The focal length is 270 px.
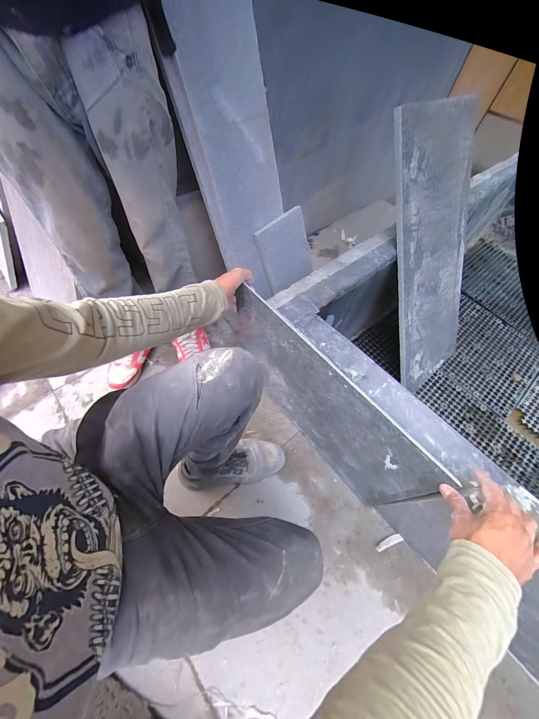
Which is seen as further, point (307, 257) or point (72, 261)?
point (307, 257)

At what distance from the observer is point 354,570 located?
0.680 m

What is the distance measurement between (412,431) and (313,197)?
1.019 m

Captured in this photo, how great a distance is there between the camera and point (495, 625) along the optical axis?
26.6cm

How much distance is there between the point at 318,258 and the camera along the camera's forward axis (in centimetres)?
130.2

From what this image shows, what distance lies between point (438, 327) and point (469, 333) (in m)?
0.391

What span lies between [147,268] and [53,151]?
263 millimetres

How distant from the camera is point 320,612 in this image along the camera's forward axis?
0.625 m

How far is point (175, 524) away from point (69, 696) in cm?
24.0

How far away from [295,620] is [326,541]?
6.87 inches

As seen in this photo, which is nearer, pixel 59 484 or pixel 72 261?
pixel 59 484

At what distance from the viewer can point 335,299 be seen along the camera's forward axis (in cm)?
71.2

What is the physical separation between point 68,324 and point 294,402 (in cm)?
55.0

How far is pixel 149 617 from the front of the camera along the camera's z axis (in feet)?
1.216

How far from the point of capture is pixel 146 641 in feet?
1.209

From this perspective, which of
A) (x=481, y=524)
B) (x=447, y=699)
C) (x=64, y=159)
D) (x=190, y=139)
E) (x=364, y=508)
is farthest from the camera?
(x=364, y=508)

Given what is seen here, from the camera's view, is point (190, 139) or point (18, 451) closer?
point (18, 451)

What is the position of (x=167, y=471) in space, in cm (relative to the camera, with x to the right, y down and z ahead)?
(-15.9, 17.6, 42.1)

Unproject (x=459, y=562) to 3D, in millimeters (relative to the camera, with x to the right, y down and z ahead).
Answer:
(220, 234, 312)

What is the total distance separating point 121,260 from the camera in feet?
2.328

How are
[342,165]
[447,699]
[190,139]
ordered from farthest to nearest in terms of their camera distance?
1. [342,165]
2. [190,139]
3. [447,699]

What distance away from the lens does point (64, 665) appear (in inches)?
7.81

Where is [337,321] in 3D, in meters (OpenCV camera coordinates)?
(0.225, -0.126, 0.893)
